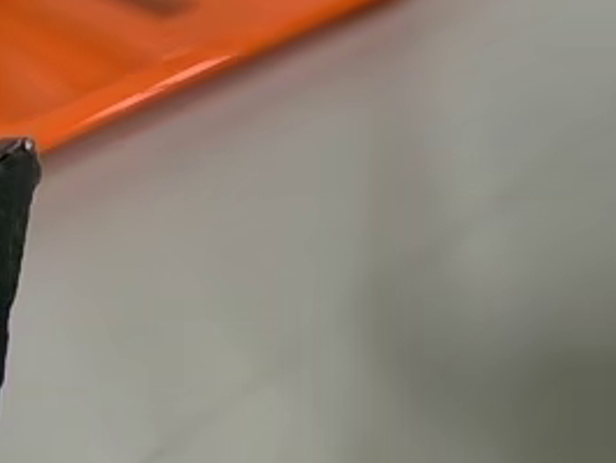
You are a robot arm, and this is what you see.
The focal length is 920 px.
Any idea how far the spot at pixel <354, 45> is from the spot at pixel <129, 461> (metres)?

0.15

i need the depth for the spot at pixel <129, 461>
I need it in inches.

8

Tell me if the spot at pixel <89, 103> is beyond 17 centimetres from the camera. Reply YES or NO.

YES

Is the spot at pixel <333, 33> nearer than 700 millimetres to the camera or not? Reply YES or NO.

YES

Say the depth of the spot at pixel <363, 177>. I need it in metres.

0.26

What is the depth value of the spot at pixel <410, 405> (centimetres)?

21

